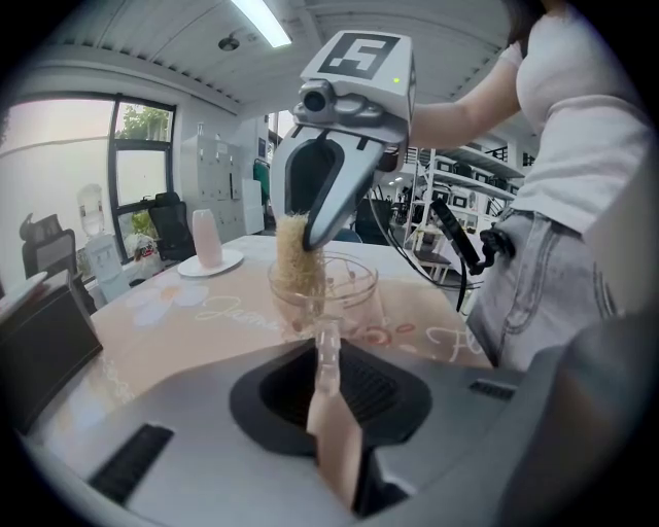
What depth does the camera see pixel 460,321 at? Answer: 0.178 m.
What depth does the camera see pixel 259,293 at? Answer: 0.233 m.
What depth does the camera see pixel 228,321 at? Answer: 0.172 m.
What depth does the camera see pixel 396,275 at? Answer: 0.313 m.
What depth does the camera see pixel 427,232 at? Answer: 1.828 m.
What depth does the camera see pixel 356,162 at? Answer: 0.105 m.
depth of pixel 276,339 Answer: 0.157 m.
